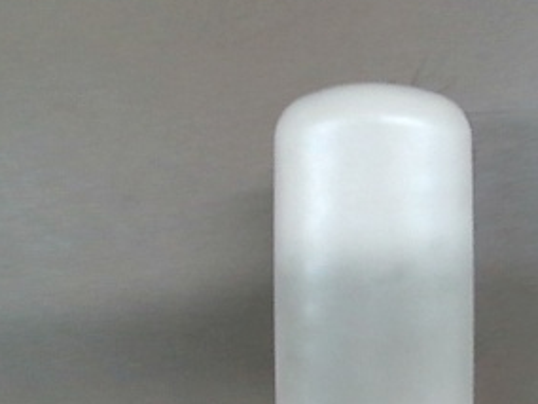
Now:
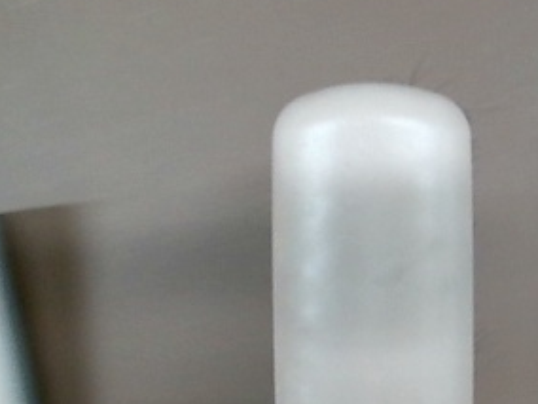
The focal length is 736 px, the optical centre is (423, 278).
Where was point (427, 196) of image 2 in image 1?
moved
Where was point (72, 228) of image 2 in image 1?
out of view
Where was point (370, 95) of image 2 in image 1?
moved
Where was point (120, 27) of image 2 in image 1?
out of view
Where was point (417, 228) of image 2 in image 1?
moved
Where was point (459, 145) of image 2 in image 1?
moved
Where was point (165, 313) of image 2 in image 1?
out of view
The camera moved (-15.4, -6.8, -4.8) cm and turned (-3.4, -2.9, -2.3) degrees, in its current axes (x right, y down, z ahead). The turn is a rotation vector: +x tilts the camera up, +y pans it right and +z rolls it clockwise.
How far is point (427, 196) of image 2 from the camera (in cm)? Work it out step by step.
Same point in image 1: it moved, so can't triangulate
Depth: about 13.8 cm
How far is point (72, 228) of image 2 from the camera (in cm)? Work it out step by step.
Same point in image 1: out of view, so can't triangulate
Depth: about 29.9 cm
